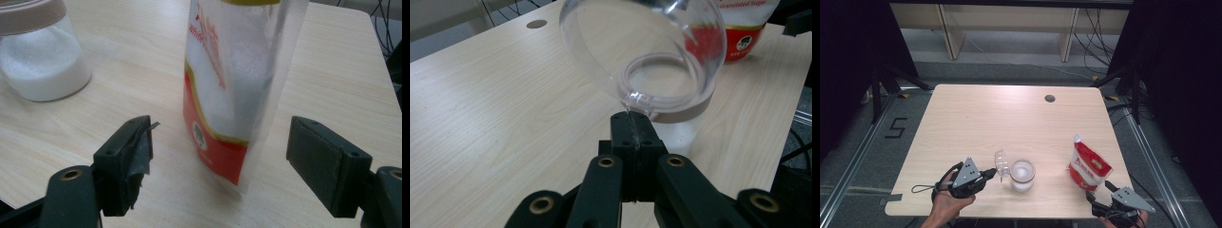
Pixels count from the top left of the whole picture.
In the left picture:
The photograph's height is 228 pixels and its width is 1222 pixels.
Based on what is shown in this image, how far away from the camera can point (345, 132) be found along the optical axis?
210 mm

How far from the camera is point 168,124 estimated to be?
0.204 meters

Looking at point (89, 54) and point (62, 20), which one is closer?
point (62, 20)

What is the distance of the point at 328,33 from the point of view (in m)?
0.370

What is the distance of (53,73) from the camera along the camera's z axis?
0.202 meters

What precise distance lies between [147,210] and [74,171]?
9.8cm

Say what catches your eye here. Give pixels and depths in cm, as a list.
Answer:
- shiny red-and-white plastic pouch (240,80): 8.7 cm

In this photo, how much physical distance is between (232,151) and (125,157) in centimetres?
6.8

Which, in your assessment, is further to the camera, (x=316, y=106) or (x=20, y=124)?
(x=316, y=106)

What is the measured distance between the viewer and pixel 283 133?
0.203 m

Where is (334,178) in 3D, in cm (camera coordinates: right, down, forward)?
(4.6, 2.2, 7.1)

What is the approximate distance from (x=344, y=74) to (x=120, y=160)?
1.049ft

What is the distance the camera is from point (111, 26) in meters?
0.353

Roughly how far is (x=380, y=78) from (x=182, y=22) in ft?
1.050

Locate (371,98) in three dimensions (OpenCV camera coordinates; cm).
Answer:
(20.8, -1.9, 25.0)

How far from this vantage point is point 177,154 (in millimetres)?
181

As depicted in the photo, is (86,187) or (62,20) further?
(62,20)

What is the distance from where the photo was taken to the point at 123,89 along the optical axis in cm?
23.9
